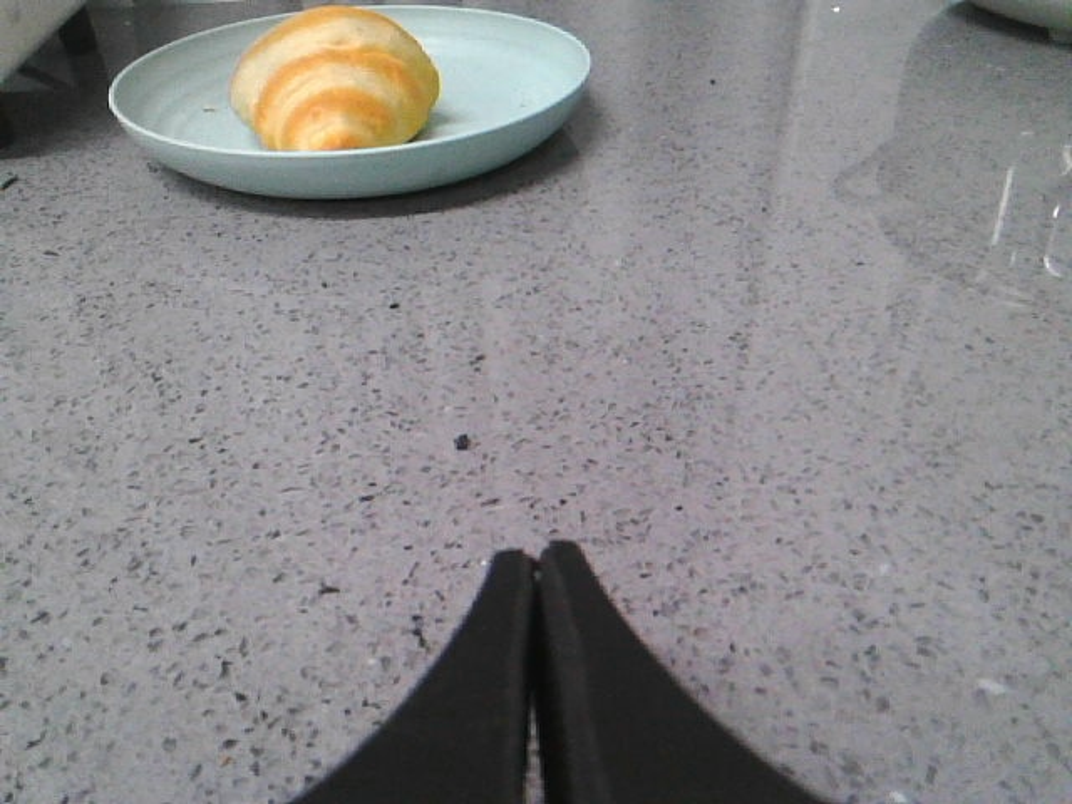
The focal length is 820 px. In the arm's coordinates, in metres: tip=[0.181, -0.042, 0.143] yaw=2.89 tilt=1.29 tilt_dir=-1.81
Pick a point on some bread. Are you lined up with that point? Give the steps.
Bread: pixel (335, 79)
Spot straight below the gripper: (561, 756)
Gap right in the picture ≈ -0.073 m
Gap up in the picture ≈ 0.248 m
Picture right, in the arm's axes = (cos(yaw), sin(yaw)) = (cos(2.89), sin(2.89)) = (-0.969, 0.249)
Picture up, in the arm's axes = (-sin(yaw), cos(yaw)) = (-0.249, -0.969)
Move = gap right × picture right + gap up × picture up = -0.073 × (-0.969, 0.249) + 0.248 × (-0.249, -0.969) = (0.009, -0.258) m
Goal = tip + move = (0.181, -0.042) + (0.009, -0.258) = (0.190, -0.300) m
Length of the move = √(0.009² + (-0.258)²) = 0.258 m
Lined up (within 0.02 m)? 0.258 ≥ 0.02, so no
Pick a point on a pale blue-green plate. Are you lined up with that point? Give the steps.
Pale blue-green plate: pixel (505, 86)
Spot straight below the gripper: (561, 756)
Gap right in the picture ≈ -0.013 m
Gap up in the picture ≈ 0.334 m
Picture right, in the arm's axes = (cos(yaw), sin(yaw)) = (cos(2.89), sin(2.89)) = (-0.969, 0.249)
Picture up, in the arm's axes = (-sin(yaw), cos(yaw)) = (-0.249, -0.969)
Move = gap right × picture right + gap up × picture up = -0.013 × (-0.969, 0.249) + 0.334 × (-0.249, -0.969) = (-0.071, -0.327) m
Goal = tip + move = (0.181, -0.042) + (-0.071, -0.327) = (0.110, -0.369) m
Length of the move = √((-0.071)² + (-0.327)²) = 0.335 m
Lined up (within 0.02 m)? 0.335 ≥ 0.02, so no
